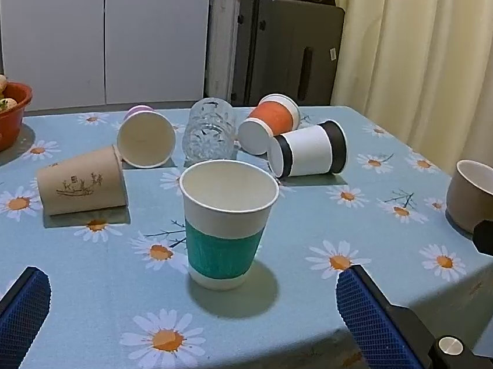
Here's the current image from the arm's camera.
Question: Suppose the teal-banded paper cup is centered in the frame; which way should the camera turn to center the beige mug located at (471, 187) instead, left or right?
Answer: Right.

Question: Sweeping across the picture rightward, which of the beige mug or the teal-banded paper cup gets touched last?
Answer: The beige mug.

